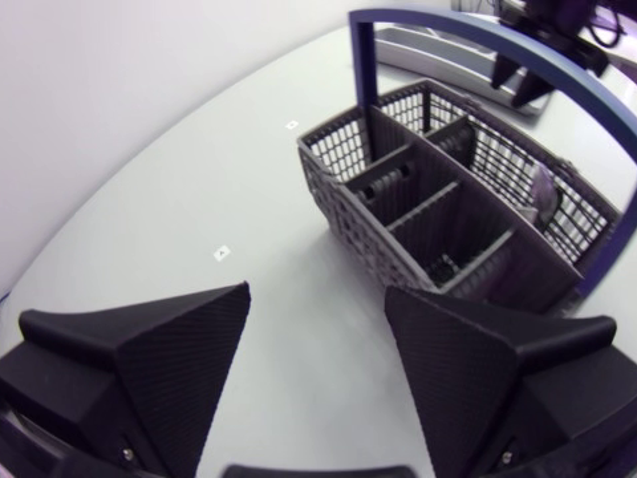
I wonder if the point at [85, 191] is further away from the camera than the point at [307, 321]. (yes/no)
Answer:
yes
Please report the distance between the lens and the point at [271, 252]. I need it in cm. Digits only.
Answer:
32.2
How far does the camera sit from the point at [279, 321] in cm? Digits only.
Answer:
27.6
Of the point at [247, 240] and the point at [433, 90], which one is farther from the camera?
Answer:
point at [247, 240]
